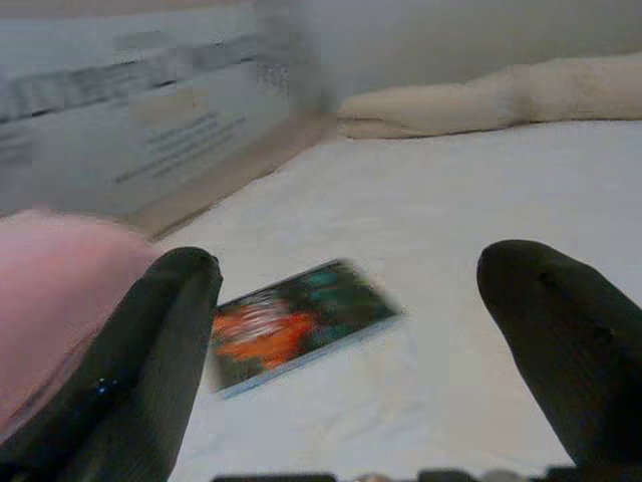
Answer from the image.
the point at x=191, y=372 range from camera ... 8.2 cm.
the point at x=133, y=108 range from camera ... 76.7 cm.
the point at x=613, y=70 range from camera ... 86.8 cm.
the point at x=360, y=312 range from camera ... 44.4 cm.
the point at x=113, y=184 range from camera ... 72.4 cm.
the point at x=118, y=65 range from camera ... 74.8 cm.
